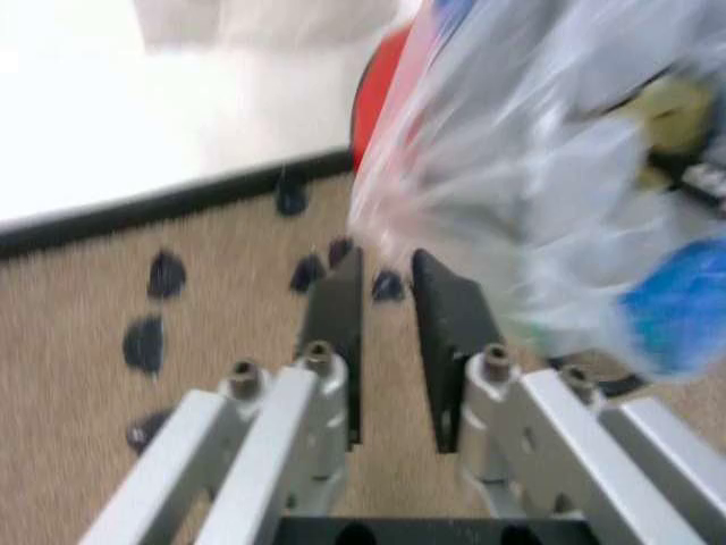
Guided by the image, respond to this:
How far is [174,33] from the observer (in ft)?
1.225

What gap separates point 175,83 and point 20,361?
0.315 meters

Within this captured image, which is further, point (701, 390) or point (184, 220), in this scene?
point (701, 390)

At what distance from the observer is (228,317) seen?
53.1cm

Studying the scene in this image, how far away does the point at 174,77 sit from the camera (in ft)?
1.335

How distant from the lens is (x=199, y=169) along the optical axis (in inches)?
20.42

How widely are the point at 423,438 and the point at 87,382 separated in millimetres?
447

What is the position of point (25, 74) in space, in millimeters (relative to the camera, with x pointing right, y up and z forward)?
(-314, 141, 340)

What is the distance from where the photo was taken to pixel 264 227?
0.592m

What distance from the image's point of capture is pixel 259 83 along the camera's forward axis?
0.461 meters

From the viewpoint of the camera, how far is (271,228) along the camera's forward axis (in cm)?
59.6

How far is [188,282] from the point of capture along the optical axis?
0.532 meters

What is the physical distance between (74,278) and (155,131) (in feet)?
0.645

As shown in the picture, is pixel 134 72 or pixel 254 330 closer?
pixel 134 72

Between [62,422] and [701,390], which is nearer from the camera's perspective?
[62,422]

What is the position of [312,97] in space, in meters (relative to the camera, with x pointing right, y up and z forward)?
(-0.070, 0.188, 0.514)

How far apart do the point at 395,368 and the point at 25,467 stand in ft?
1.507
